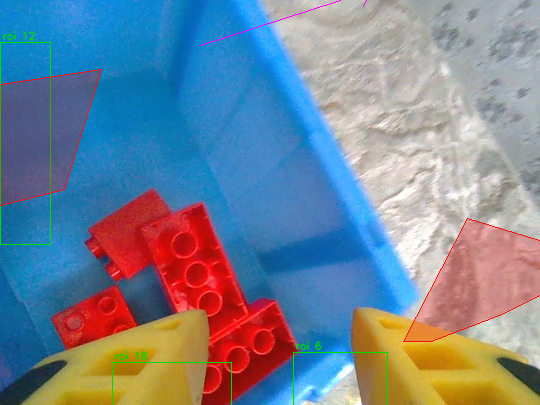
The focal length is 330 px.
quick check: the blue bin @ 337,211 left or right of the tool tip right
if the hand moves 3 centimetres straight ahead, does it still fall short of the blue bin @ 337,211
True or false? true
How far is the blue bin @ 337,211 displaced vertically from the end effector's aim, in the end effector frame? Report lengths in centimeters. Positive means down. -1.0
